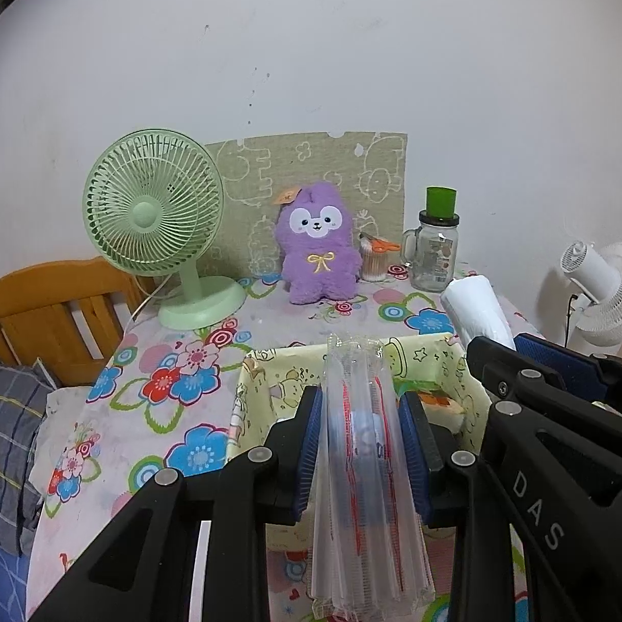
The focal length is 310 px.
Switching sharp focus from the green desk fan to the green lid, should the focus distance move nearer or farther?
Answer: farther
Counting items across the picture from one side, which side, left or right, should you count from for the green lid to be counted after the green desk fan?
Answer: left
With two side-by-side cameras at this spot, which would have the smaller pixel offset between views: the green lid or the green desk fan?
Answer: the green lid
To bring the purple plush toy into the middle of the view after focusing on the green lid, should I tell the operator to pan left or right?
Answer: left
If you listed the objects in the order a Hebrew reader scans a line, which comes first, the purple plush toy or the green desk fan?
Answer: the purple plush toy
